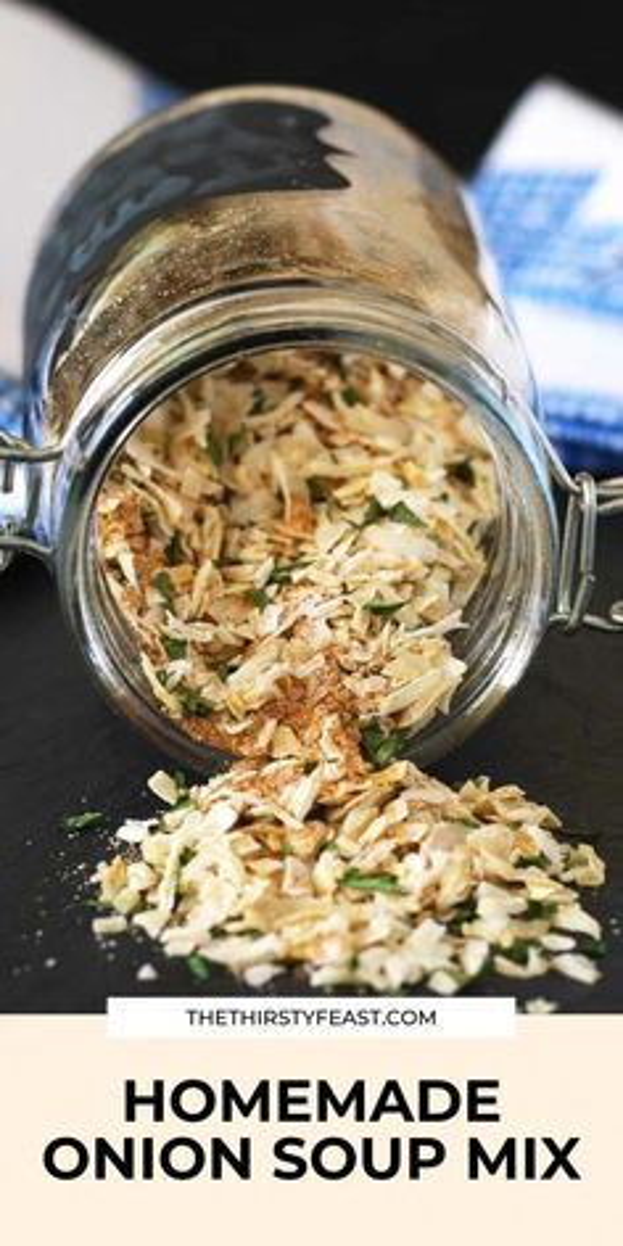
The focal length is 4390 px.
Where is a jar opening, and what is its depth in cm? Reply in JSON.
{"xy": [315, 558], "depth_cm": 77.1}
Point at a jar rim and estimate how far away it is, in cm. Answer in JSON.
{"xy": [307, 328], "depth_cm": 73.7}
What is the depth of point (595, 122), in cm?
96.5
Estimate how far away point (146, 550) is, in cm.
76.9
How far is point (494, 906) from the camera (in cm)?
73.1
